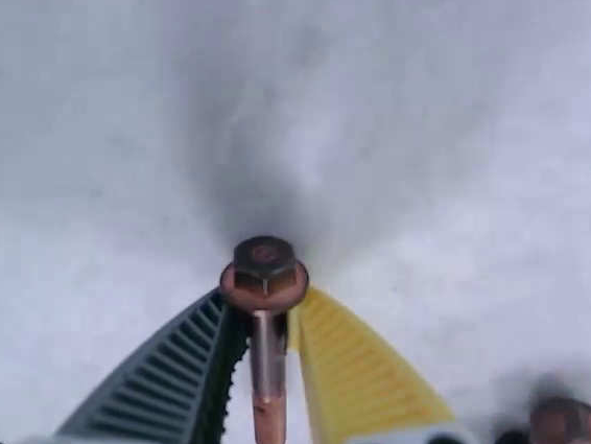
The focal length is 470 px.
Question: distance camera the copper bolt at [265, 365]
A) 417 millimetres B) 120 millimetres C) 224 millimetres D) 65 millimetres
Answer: B

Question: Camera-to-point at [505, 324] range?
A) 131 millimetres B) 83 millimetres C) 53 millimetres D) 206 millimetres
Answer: A

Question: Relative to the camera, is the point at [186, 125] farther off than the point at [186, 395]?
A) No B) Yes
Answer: B

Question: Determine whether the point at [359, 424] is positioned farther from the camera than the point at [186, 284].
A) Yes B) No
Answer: B

